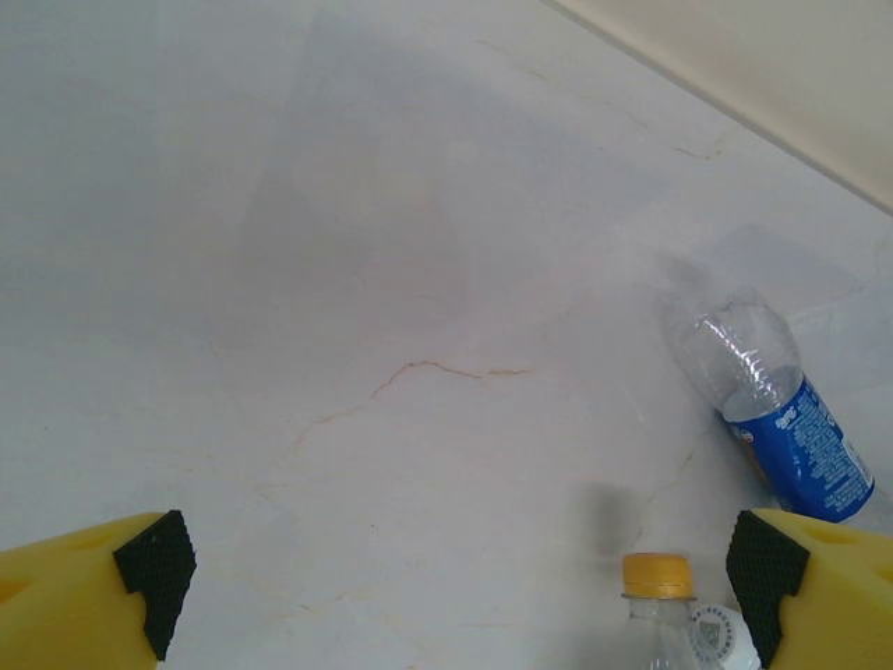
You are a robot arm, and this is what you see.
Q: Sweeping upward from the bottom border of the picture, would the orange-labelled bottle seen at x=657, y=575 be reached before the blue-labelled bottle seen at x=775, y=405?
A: yes
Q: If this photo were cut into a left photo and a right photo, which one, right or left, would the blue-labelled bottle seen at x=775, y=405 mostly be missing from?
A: left
